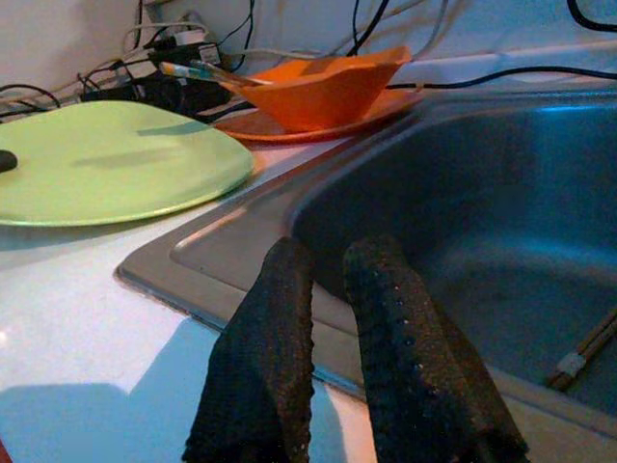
Input: the spot at (576, 344) further than 50 cm from cam
A: Yes
B: No
Output: B
Input: What distance separates the spot at (497, 328) from the spot at (237, 378)?
A: 19.8 cm
B: 35.1 cm
Output: B
Input: Can you tell me which is farther away, the spot at (228, 179) or the spot at (218, 326)?
A: the spot at (218, 326)
B: the spot at (228, 179)
Output: B
Input: What's the z-distance of the spot at (237, 378) from the camera?
A: 6.1 cm
B: 1.7 cm
C: 0.9 cm
D: 3.2 cm
Output: A
Input: Let me know whether the spot at (478, 232) is farther from the camera than 29 cm.
A: Yes
B: No
Output: A
